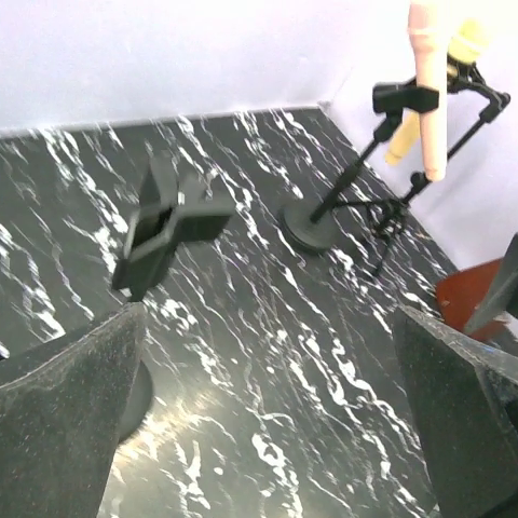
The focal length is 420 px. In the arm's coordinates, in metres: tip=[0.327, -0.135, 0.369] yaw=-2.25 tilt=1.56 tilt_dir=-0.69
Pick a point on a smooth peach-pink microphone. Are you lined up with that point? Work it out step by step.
Smooth peach-pink microphone: at (426, 35)
Spot straight below the gripper: (124, 495)
Offset right in the picture ~ 0.186 m
Offset up in the picture ~ 0.407 m
Picture right, in the arm's axes = (cos(yaw), sin(yaw)) = (cos(-2.25), sin(-2.25)) = (-0.628, -0.778)
Picture up, in the arm's axes = (-sin(yaw), cos(yaw)) = (0.778, -0.628)
Move = offset right * picture right + offset up * picture up = 0.186 * (-0.628, -0.778) + 0.407 * (0.778, -0.628) = (0.200, -0.400) m
Goal = tip + move = (0.327, -0.135) + (0.200, -0.400) = (0.527, -0.535) m
Length of the move = sqrt(0.200**2 + (-0.400)**2) = 0.447 m
Lined up (within 0.02 m)? 0.447 >= 0.02, so no
